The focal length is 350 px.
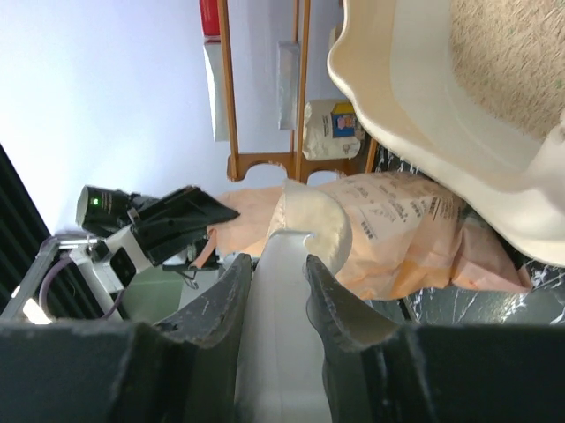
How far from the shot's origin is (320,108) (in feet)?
2.235

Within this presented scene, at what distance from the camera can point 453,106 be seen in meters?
0.372

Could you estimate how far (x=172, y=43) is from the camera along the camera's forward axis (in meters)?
0.769

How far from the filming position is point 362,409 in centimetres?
5.8

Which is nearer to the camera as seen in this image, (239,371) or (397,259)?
(239,371)

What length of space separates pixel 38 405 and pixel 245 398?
0.230 feet

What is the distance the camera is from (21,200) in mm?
2288

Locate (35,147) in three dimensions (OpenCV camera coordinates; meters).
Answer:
(-0.668, -0.181, 0.913)

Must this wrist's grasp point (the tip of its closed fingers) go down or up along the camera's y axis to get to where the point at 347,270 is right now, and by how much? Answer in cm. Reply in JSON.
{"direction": "down", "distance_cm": 3.5}

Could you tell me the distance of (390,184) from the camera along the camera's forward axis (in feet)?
1.273

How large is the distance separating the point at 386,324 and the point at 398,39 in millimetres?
410

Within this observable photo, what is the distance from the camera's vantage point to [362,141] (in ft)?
2.293

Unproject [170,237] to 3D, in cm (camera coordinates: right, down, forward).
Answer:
(-14.8, 2.9, 44.4)

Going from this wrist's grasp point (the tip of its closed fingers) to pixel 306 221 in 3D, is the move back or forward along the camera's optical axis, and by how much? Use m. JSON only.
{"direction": "forward", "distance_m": 0.029}

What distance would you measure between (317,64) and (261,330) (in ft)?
2.431

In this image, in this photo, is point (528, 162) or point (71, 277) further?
point (71, 277)

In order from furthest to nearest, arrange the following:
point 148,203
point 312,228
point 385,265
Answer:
point 148,203 → point 385,265 → point 312,228

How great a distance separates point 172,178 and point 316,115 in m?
0.514

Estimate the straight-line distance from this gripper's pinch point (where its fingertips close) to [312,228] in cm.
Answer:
3.4

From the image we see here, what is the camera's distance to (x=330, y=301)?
9.0 centimetres

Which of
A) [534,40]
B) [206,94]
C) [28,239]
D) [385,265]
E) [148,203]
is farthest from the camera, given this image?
[28,239]

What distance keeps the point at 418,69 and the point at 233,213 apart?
28.7cm

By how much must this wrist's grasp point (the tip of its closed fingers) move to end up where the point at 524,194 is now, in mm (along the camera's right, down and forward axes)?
(125, -30, 27)

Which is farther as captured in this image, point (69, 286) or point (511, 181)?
point (69, 286)

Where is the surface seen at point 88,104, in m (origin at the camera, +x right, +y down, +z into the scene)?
(-0.488, -0.274, 0.846)

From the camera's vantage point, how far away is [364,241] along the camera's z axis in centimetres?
33.3

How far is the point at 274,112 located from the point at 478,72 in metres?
0.602
